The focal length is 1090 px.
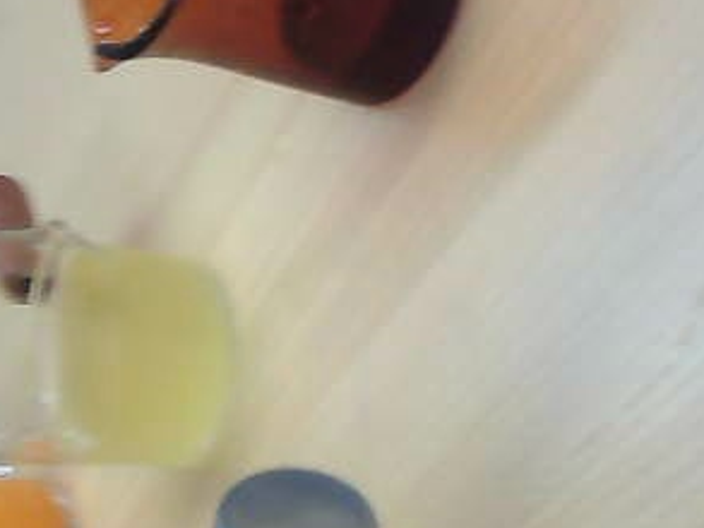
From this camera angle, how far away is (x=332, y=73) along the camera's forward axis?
9.22 inches

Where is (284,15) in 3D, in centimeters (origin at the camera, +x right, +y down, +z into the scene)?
(-1.3, -4.7, 21.5)

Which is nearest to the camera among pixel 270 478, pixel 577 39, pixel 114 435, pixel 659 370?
pixel 270 478

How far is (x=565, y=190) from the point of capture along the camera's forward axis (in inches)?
7.93

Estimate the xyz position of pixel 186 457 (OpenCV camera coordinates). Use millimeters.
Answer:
(-45, 53, 293)

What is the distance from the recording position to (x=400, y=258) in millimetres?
238

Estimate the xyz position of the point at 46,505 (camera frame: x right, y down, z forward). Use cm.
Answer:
(-10.1, 8.0, 35.5)

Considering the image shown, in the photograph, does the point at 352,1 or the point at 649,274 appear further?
the point at 352,1

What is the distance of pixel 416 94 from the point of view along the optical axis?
24.1 centimetres

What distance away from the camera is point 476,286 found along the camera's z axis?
0.711ft

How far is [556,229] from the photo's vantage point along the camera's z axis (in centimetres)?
20.2

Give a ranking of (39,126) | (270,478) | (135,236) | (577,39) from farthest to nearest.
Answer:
(39,126) → (135,236) → (577,39) → (270,478)

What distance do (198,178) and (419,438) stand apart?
0.407ft

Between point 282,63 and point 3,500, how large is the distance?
0.640ft

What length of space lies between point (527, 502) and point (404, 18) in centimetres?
10.1

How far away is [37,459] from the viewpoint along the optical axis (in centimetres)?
28.1

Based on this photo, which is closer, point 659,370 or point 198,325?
point 659,370

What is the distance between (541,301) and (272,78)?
0.077 m

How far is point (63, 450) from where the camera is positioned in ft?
0.913

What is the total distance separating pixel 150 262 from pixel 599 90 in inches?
5.50

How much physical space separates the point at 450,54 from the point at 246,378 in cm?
10.0

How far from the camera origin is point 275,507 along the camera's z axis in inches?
4.87

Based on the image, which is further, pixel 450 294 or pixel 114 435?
pixel 114 435
